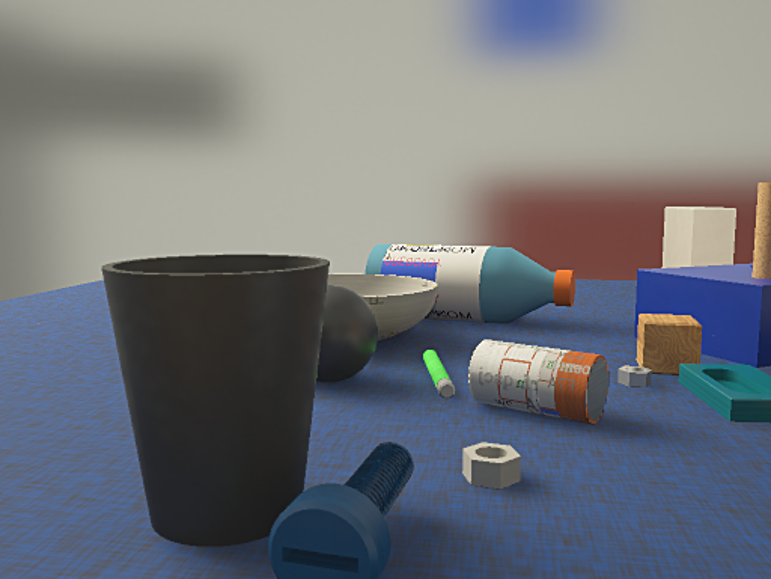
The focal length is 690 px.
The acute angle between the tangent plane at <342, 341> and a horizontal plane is 89°.
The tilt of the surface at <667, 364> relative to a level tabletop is 90°.
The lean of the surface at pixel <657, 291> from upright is 0°.
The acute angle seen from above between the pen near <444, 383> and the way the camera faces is 3°.
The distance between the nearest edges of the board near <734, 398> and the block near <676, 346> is 0.013 m.
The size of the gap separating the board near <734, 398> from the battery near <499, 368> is 0.056 m.
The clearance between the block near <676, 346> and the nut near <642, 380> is 0.017 m.
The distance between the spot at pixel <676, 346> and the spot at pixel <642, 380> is 0.042 m.
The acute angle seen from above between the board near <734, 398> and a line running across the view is 86°.
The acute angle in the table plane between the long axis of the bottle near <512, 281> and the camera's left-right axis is 23°.
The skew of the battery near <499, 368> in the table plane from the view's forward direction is 54°.
